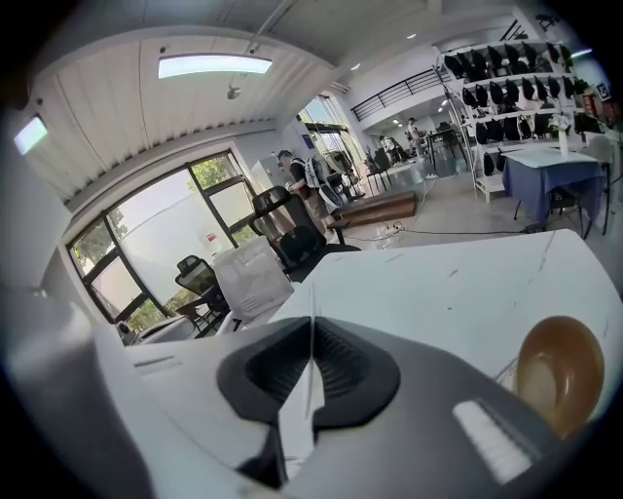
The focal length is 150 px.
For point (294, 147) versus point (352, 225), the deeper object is point (294, 147).
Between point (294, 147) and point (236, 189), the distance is 1.83 m.
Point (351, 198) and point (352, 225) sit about 1.33 m from each other.
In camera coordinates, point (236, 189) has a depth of 2.65 m.
